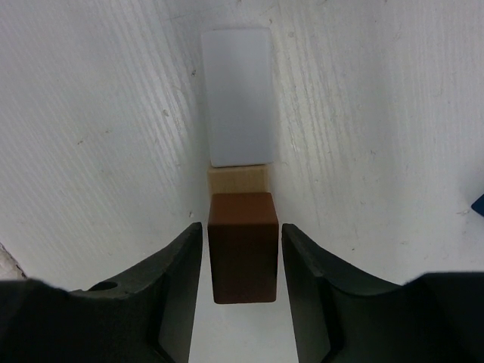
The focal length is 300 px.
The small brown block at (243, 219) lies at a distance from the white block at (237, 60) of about 7.1 cm.
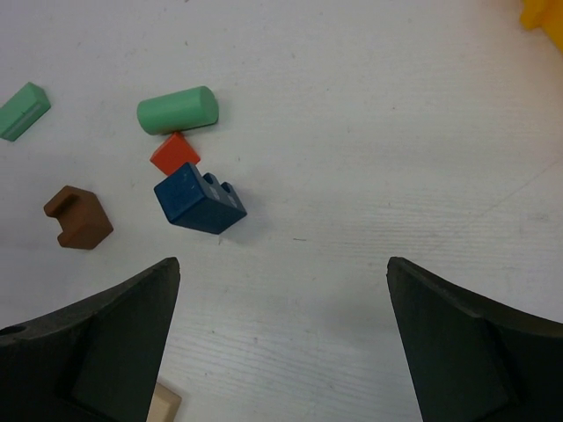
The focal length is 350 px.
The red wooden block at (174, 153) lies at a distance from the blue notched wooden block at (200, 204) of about 8.3 cm.
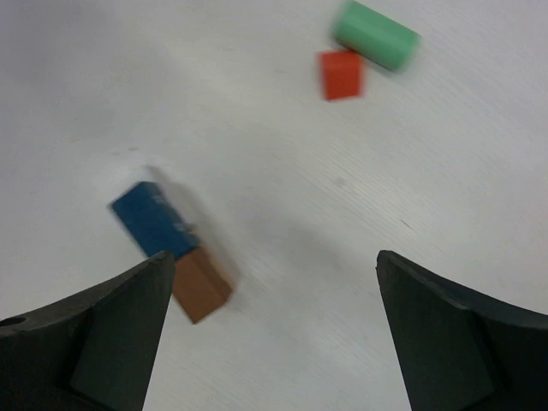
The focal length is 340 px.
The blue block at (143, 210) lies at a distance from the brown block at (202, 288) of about 6.6 cm.
